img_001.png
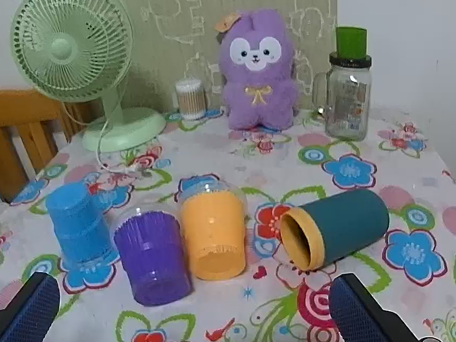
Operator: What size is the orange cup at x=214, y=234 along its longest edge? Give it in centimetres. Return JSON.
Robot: {"estimate_cm": 9.0}
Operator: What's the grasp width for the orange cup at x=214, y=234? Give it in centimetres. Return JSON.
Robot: {"estimate_cm": 6.1}
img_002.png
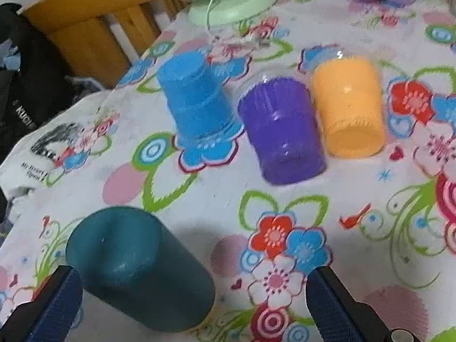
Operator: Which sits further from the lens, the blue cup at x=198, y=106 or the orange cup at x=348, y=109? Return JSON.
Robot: {"estimate": "blue cup"}
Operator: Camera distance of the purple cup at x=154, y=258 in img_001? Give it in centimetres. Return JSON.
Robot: {"estimate_cm": 28.9}
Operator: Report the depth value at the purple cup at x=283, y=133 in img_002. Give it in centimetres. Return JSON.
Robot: {"estimate_cm": 24.7}
